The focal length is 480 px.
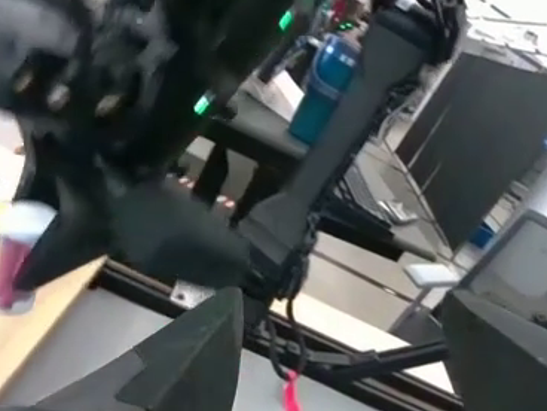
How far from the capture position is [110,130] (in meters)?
0.227

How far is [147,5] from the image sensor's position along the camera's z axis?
19.9cm

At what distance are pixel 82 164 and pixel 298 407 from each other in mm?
380

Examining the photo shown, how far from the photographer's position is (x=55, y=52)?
0.181 m

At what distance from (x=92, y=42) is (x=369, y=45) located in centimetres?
33.1

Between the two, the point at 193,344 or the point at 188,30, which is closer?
the point at 193,344

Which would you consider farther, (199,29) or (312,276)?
(312,276)

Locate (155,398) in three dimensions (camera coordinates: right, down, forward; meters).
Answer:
(-0.015, 0.024, 0.060)

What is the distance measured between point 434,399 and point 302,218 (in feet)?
1.095

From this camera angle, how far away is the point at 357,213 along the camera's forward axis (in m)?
0.911

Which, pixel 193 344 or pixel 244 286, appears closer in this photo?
pixel 193 344

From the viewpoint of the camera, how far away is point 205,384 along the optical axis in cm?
7.7

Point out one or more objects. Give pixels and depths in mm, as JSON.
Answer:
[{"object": "dark pink vial", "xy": [12, 268], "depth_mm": 257}]

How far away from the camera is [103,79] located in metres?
0.201

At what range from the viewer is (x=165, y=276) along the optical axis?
198mm

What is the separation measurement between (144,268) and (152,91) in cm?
8.3

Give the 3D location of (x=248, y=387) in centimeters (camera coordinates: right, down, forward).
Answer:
(-2.5, 19.3, 50.4)

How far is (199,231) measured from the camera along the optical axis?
0.656 feet
